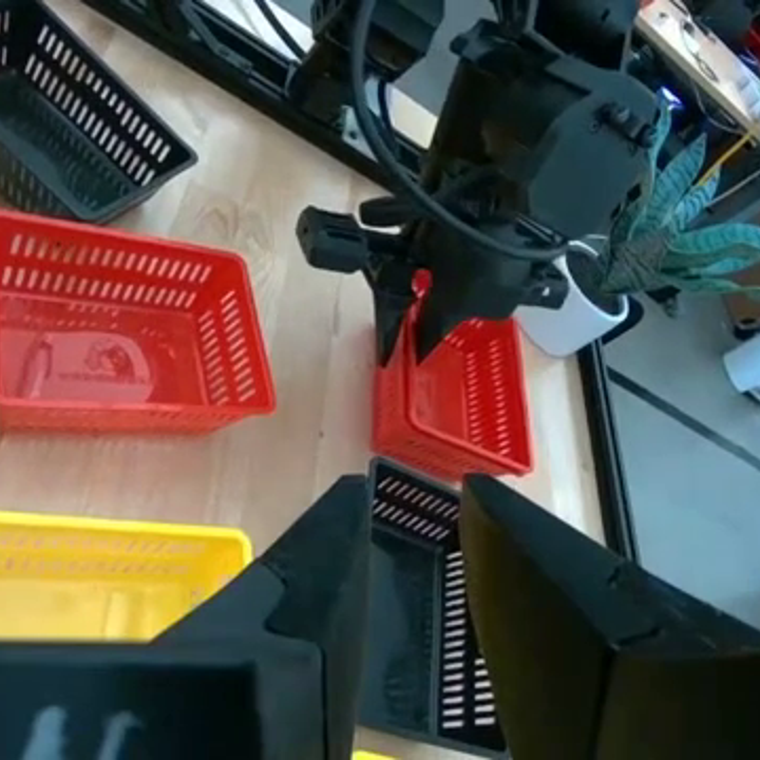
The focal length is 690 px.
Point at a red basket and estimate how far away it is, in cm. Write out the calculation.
Pixel: (125, 345)
Edges: (128, 235), (128, 431)
Size in the image = 431 - 235 = 196 px
Physical size: about 11.2 cm
Distance = focal length * physical size / size in the image = 690 * 11.2 / 196 = 39.4 cm
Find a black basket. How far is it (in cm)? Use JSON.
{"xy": [9, 85], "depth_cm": 46.2}
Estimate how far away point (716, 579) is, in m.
2.211
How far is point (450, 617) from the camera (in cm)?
44.9
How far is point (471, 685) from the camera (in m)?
0.413
